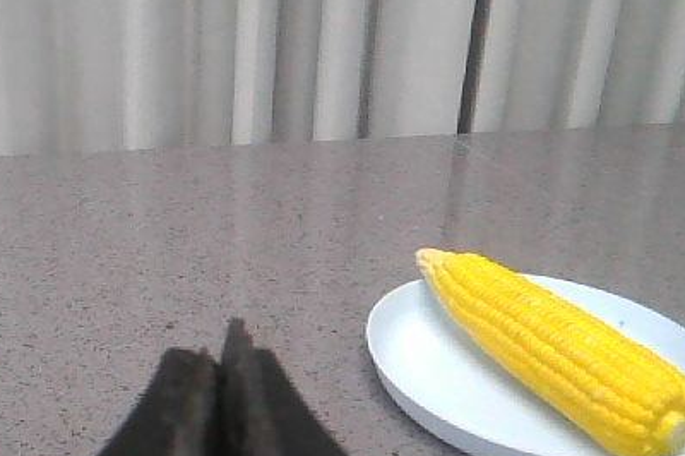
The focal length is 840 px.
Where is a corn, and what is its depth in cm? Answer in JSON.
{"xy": [555, 352], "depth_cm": 41.4}
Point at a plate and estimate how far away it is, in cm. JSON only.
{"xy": [435, 378], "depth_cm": 45.0}
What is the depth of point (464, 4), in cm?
83.6
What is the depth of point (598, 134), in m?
0.89
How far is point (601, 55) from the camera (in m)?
0.89
